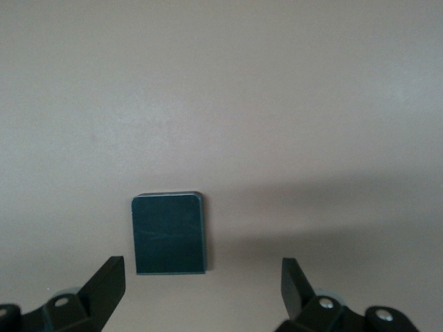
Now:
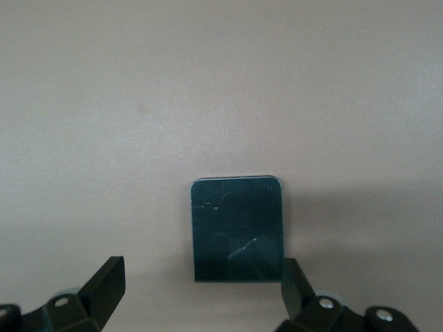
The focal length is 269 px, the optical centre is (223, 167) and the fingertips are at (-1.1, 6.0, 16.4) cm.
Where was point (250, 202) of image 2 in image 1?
[177, 213]
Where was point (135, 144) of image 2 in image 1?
[89, 166]
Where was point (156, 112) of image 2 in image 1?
[105, 140]
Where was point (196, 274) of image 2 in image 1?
[138, 269]
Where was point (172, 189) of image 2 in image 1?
[119, 201]
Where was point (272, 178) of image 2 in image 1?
[193, 195]
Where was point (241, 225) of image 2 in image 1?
[172, 230]
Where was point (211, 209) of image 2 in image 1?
[148, 219]
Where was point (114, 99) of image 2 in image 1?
[71, 129]
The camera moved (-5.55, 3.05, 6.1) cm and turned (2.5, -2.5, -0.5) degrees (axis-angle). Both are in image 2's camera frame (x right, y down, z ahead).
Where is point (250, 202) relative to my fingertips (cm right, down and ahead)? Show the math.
In image 1: (177, 213)
Lens distortion: small
With the camera's turn undone = (177, 213) rotated by (-2.5, 2.5, 0.5) degrees = (188, 224)
Disparity in x = 188 - 250 = -62 px
Pixels from centre = 188 - 223 = -35 px
Depth = (focal length * move right - pixels from centre * move ahead) / disparity = (269 * (-5.55) - (-35) * 6.1) / (-62) = (-1492.95 - (-213.5)) / (-62) = -1279.45 / (-62) = 20.6 cm
Right of the camera = (x - centre x) * depth / focal length = (250 - 223) * 20.6 / 269 = 2.1 cm
Down from the camera = (y - centre y) * depth / focal length = (202 - 167) * 20.6 / 269 = 2.7 cm
From the fingertips = (right, down, depth) - fingertips = (2.1, 2.7, 20.6) - (-1.1, 6.0, 16.4) = (3.2, -3.3, 4.2) cm
Between the fingers? no
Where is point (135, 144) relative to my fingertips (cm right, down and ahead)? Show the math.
In image 1: (89, 166)
Lens distortion: small
With the camera's turn undone = (89, 166) rotated by (-2.5, 2.5, 0.5) degrees = (103, 177)
Disparity in y = 177 - 144 = 33 px
Pixels from centre = 177 - 167 = 10 px
Depth = (focal length * move down - pixels from centre * move ahead) / disparity = (269 * 3.05 - 10 * 6.1) / 33 = (820.45 - 61) / 33 = 759.45 / 33 = 23.0 cm
Right of the camera = (x - centre x) * depth / focal length = (135 - 223) * 23.0 / 269 = -7.5 cm
Down from the camera = (y - centre y) * depth / focal length = (144 - 167) * 23.0 / 269 = -2.0 cm
From the fingertips = (right, down, depth) - fingertips = (-7.5, -2.0, 23.0) - (-1.1, 6.0, 16.4) = (-6.4, -8.0, 6.6) cm
Between the fingers? no
